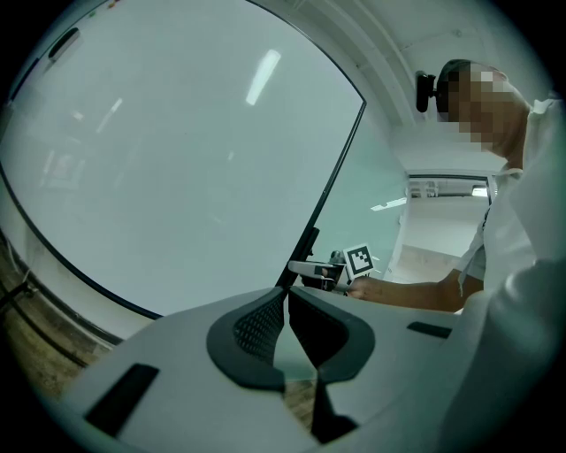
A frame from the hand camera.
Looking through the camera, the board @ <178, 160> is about 6.7 inches away.
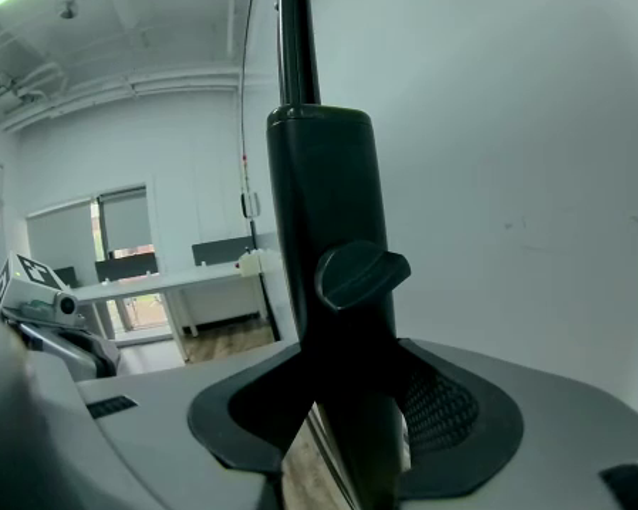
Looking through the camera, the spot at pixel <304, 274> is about 3.2 inches away.
